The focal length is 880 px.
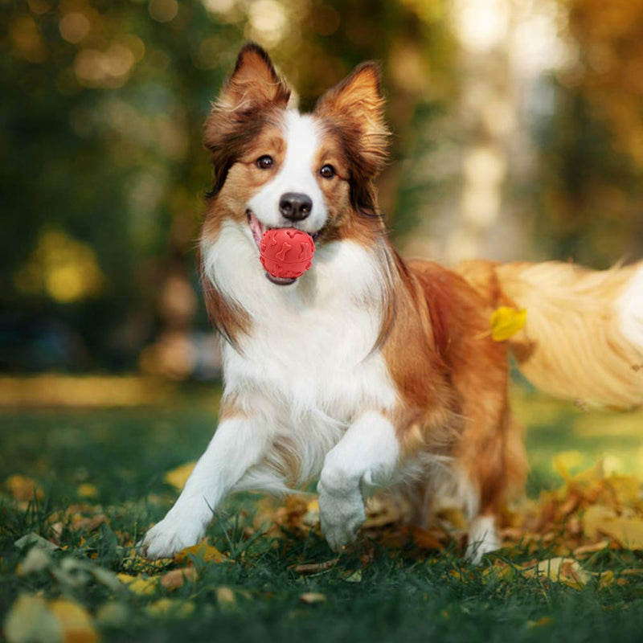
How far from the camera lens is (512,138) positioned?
15.0 metres

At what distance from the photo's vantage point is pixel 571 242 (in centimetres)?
2473

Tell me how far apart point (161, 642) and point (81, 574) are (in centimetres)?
51

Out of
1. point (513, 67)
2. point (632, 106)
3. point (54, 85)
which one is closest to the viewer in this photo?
point (513, 67)

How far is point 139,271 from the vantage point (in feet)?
88.7

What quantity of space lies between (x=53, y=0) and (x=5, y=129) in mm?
2663

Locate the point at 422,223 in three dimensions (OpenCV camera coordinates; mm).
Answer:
(1985, -1922, 17328)

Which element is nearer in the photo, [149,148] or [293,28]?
[293,28]

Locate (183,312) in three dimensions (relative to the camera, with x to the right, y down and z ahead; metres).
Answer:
(-3.01, -0.20, 19.25)

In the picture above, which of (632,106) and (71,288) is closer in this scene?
(632,106)

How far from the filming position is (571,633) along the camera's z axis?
2.48 meters

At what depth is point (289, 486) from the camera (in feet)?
13.3

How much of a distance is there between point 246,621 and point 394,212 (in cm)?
1310

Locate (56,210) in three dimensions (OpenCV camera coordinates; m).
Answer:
(-5.89, -2.46, 19.59)

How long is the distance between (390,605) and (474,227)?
31.5 feet

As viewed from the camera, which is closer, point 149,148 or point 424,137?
point 424,137

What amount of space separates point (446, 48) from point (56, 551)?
12.9m

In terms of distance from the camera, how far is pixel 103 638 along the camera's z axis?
88.7 inches

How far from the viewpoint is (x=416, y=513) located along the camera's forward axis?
4711mm

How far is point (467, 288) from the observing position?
4.76 m

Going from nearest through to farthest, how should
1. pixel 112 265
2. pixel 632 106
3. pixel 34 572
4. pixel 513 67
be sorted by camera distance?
1. pixel 34 572
2. pixel 513 67
3. pixel 632 106
4. pixel 112 265

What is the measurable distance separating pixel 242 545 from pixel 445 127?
46.7 ft

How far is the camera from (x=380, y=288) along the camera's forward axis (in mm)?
3836
